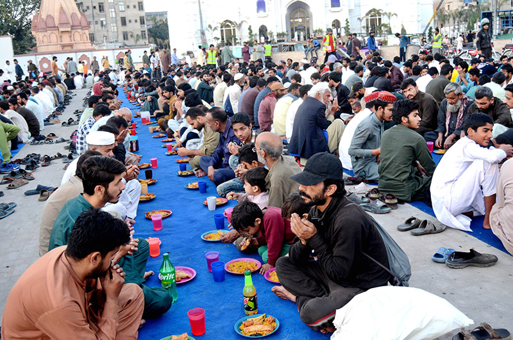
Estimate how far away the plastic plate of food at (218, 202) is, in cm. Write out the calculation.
Opposite edges: (203, 204), (228, 200)
Physical size ~ 33.9 cm
Apparent size = sqrt((228 - 203)**2 + (204 - 200)**2) = 25 px
Focal length ~ 470 px
Depth = focal length * physical size / apparent size = 470 * 33.9 / 25 = 637.3 cm
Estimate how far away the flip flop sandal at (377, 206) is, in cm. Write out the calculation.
Opposite edges: (361, 207), (389, 207)
Physical size ~ 34.6 cm
Apparent size = 389 - 361 = 28 px
Depth = focal length * physical size / apparent size = 470 * 34.6 / 28 = 580.8 cm
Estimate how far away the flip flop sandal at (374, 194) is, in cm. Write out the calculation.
Opposite edges: (365, 194), (382, 194)
Physical size ~ 22.4 cm
Apparent size = 382 - 365 = 17 px
Depth = focal length * physical size / apparent size = 470 * 22.4 / 17 = 619.3 cm
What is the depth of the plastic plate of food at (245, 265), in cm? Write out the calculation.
Opposite edges: (224, 269), (260, 262)
Physical size ~ 34.7 cm
Apparent size = sqrt((260 - 224)**2 + (269 - 262)**2) = 37 px
Depth = focal length * physical size / apparent size = 470 * 34.7 / 37 = 440.8 cm
